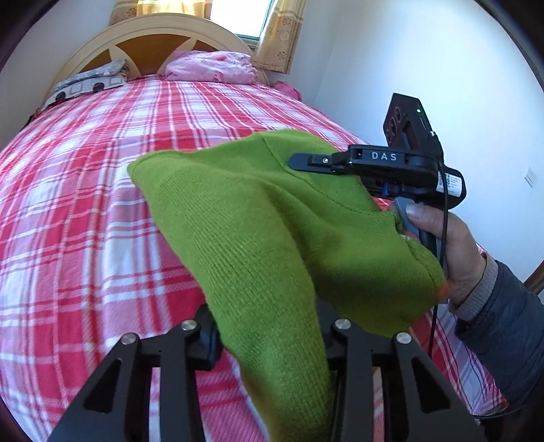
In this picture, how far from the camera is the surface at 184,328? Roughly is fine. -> 7 cm
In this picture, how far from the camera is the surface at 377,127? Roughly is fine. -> 131 cm
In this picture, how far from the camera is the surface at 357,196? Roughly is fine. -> 17 cm
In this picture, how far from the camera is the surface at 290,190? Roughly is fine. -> 17 cm
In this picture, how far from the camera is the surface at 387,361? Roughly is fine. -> 6 cm
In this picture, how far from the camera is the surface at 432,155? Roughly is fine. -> 13 cm
